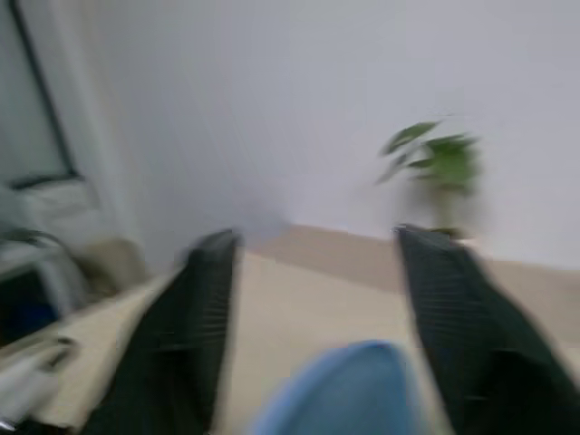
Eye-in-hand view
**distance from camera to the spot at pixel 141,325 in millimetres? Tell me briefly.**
The camera is 66mm from the spot at pixel 141,325.

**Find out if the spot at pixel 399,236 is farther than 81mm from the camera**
Yes

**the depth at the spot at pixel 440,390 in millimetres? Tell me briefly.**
About 77mm from the camera.

